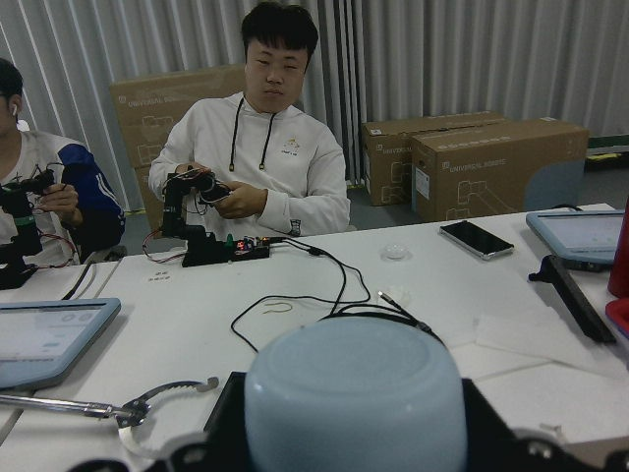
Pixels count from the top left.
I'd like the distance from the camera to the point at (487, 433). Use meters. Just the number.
0.12

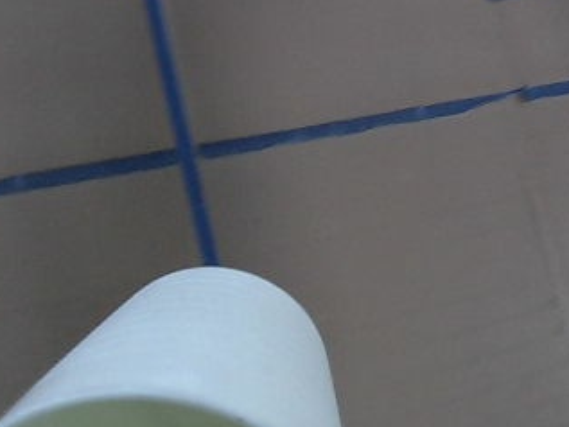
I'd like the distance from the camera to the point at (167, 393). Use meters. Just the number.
0.14

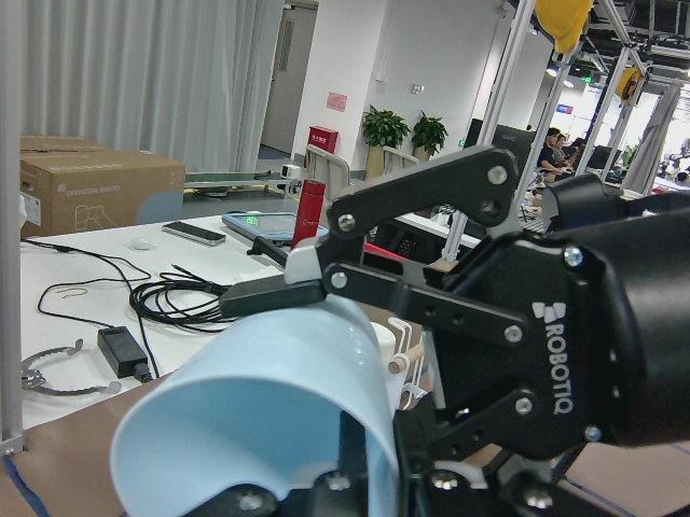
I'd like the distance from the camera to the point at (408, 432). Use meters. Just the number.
0.14

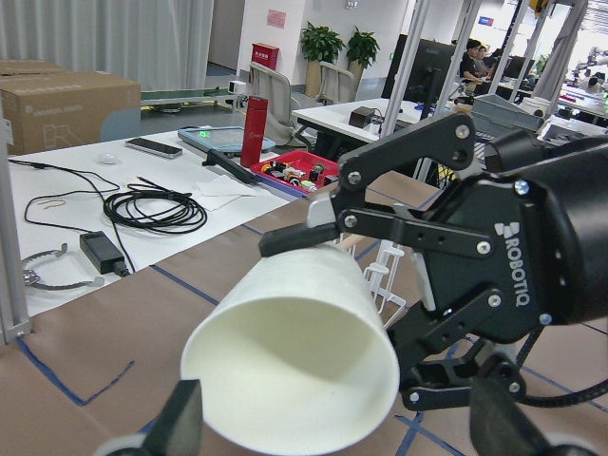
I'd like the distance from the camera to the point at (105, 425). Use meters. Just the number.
0.47

